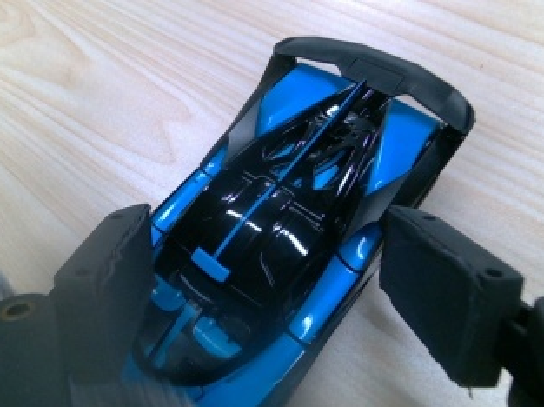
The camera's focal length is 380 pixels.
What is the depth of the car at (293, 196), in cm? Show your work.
True size ≈ 11.6 cm
Edges: (169, 381), (389, 55)
Size in pixels = √((389 − 169)² + (381 − 55)²) = 393 px
Distance from the camera = focal length × true size ÷ size in pixels = 380 × 11.6 ÷ 393 = 11.2 cm
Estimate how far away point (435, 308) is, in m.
0.07
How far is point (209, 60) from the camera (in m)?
0.18
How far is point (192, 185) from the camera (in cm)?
12.2
